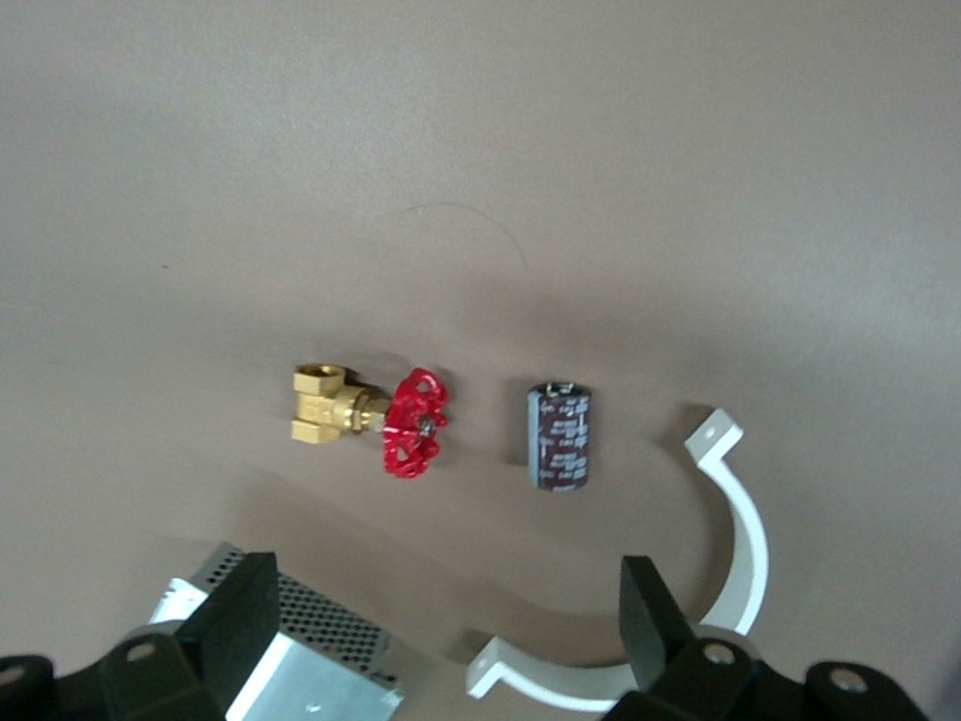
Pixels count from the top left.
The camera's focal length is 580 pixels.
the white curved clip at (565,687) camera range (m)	0.315
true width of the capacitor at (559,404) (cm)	2.7
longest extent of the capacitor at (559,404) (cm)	5.2
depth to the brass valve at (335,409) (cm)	27.4
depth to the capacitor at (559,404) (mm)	266
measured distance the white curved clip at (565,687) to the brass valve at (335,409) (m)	0.196
